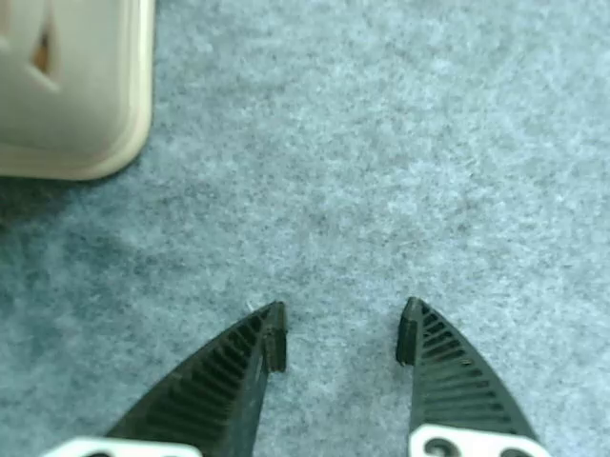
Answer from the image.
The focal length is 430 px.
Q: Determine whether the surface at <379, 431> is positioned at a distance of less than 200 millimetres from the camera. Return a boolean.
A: True
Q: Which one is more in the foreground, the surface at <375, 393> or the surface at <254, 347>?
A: The surface at <254, 347>
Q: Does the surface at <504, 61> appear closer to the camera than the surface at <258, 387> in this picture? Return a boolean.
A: False
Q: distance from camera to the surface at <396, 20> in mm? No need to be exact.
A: About 142 millimetres
